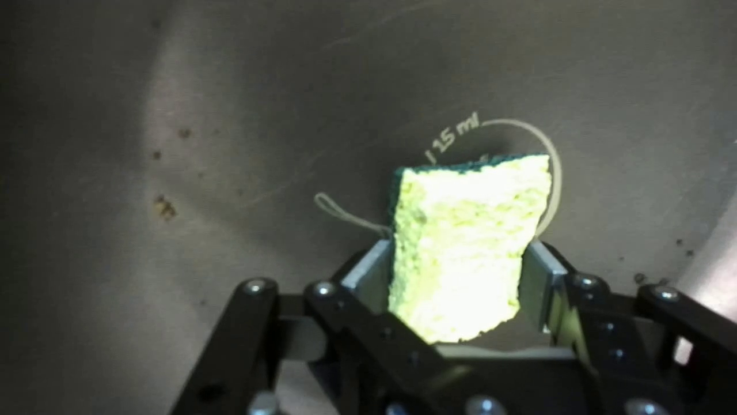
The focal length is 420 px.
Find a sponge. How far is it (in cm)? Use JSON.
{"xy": [474, 198], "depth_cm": 13.3}
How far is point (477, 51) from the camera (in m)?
0.14
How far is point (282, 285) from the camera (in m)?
0.16
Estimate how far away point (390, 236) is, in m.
0.16
